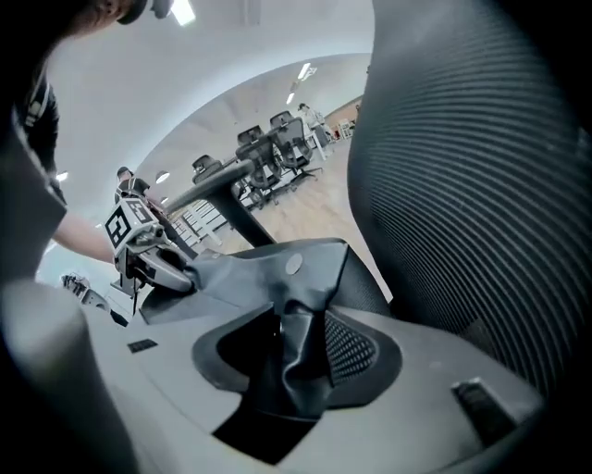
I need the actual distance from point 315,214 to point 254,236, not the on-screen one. 104.5 cm.
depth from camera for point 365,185 14.5 cm.
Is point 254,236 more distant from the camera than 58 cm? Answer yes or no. No.
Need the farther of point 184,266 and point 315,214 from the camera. Point 315,214.
